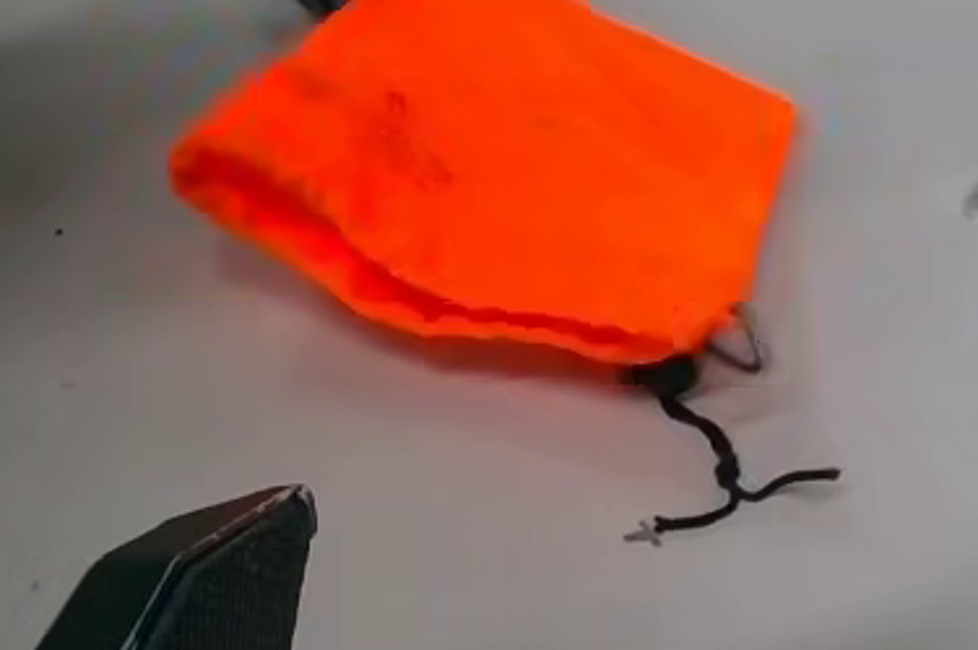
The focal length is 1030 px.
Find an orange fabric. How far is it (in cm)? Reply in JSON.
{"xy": [477, 154], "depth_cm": 29.0}
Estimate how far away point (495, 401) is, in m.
0.255
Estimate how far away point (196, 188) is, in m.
0.260
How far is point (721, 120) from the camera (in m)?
0.334
